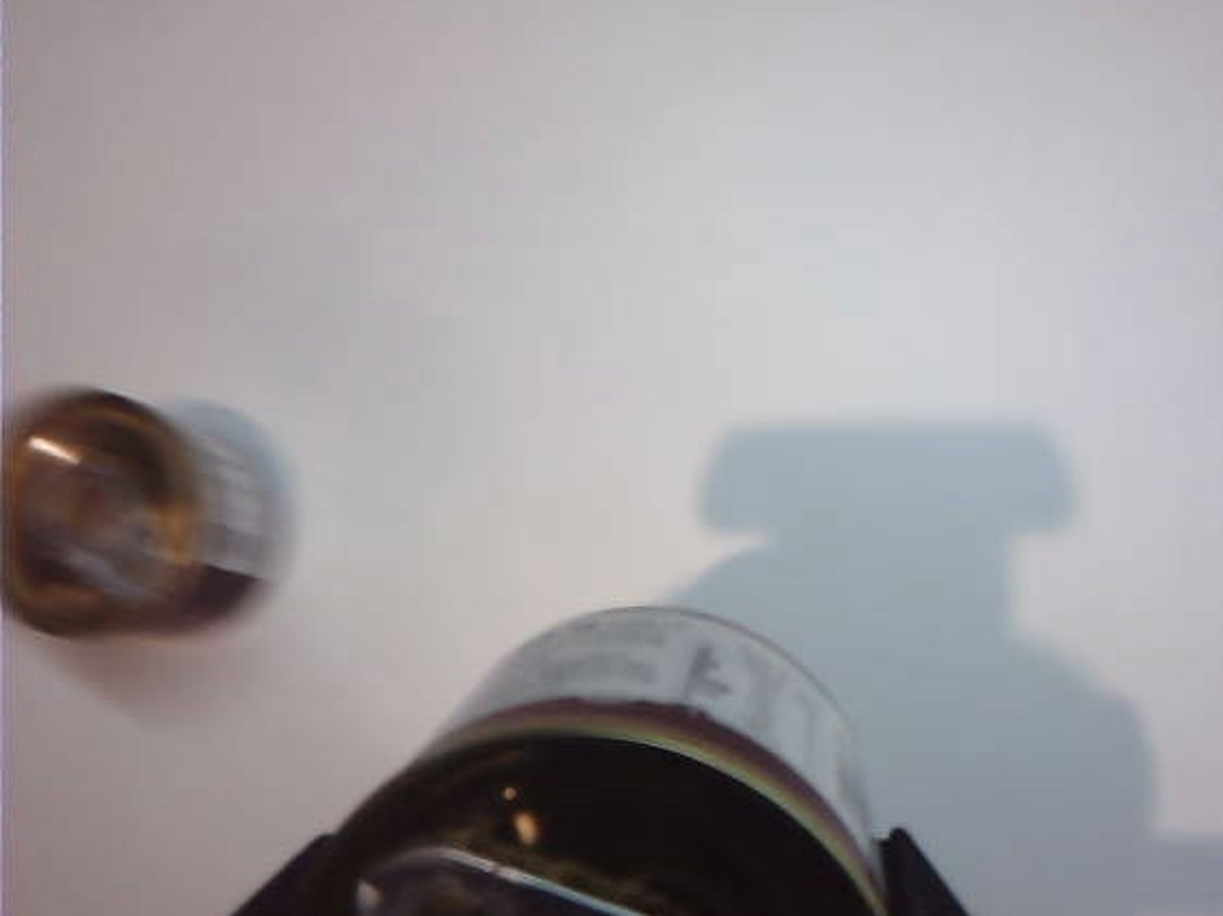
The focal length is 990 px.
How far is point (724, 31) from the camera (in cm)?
25.9
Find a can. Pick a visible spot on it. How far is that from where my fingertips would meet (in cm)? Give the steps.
Where the fingertips would meet: pixel (617, 873), depth ≈ 9.6 cm
Can: pixel (129, 513), depth ≈ 21.8 cm
Forward = object depth − fingertip depth = 21.8 − 9.6 = 12.2 cm
Right of the fingertips ≈ -11.8 cm
Down from the fingertips ≈ -3.1 cm
Straight-line distance = √(forward² + right² + down²) = √(12.2² + (-11.8)² + (-3.1)²) = 17.3 cm
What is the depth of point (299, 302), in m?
0.26
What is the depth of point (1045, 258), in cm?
24.1
